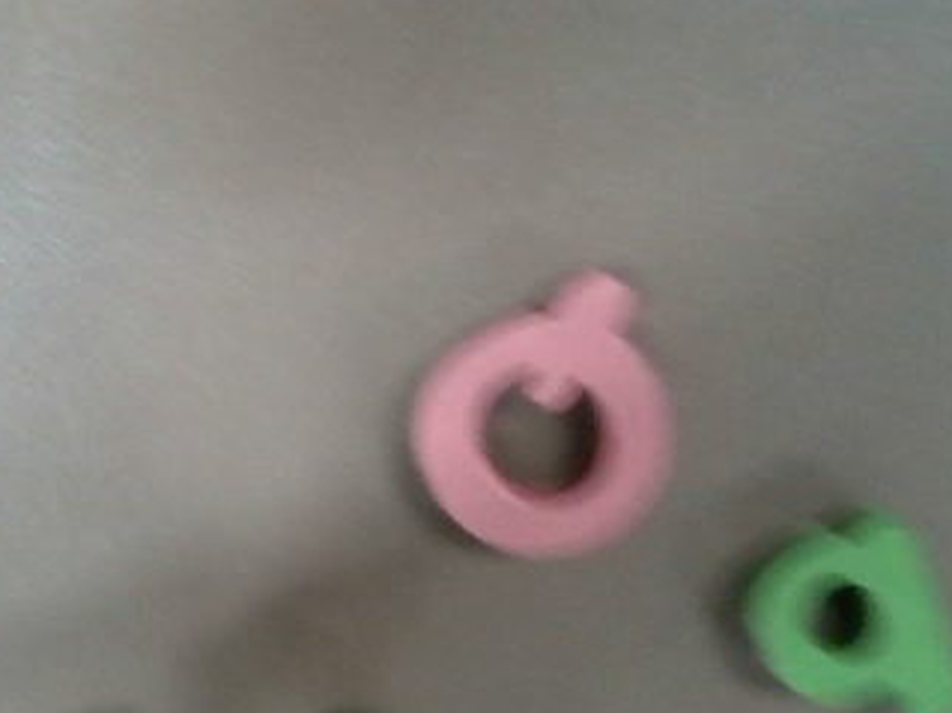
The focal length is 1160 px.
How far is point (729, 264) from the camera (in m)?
0.159
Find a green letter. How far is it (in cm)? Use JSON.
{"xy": [896, 663], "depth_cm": 16.2}
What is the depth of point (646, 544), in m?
0.167
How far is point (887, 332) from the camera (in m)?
0.160
